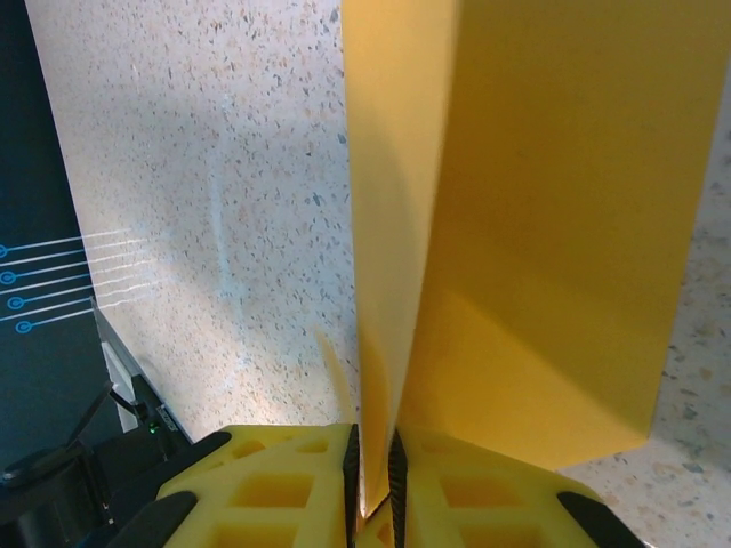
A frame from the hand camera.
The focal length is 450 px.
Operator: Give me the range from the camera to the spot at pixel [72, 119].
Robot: Approximately 44.2 centimetres.
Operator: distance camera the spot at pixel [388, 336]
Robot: I'd say 14.8 centimetres.
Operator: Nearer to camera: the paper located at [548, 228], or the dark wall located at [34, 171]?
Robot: That's the paper.
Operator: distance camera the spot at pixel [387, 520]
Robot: 13.5 centimetres.
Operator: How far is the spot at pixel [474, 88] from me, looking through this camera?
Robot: Approximately 9.9 centimetres.
